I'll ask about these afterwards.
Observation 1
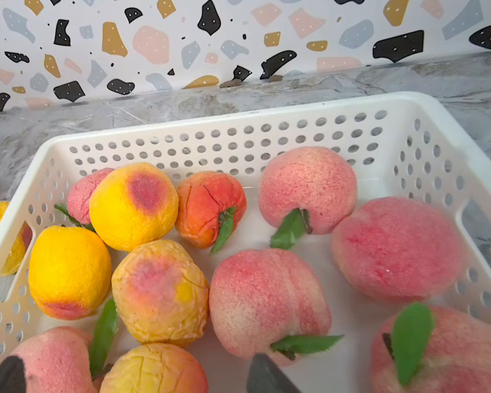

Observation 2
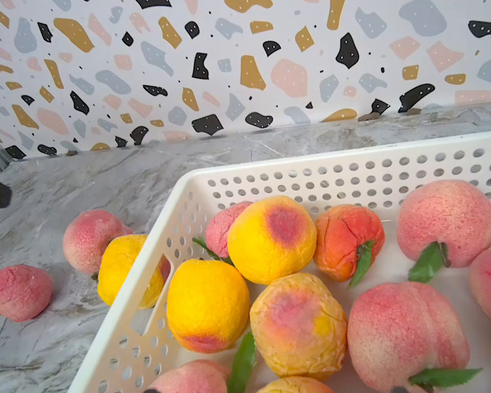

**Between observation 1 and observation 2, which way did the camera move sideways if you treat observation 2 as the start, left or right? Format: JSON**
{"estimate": "right"}

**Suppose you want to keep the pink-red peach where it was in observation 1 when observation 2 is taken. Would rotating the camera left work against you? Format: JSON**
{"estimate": "yes"}

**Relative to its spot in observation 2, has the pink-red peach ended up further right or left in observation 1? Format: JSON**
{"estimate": "left"}

